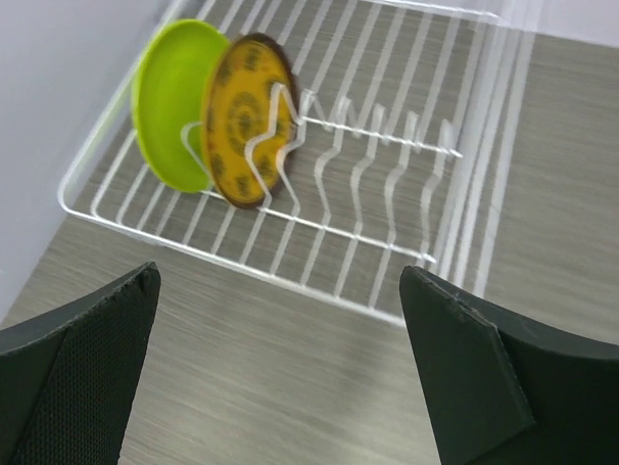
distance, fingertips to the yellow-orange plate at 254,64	9.8 inches
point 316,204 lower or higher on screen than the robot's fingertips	higher
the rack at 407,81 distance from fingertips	14.4 inches
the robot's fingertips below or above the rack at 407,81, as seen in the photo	below
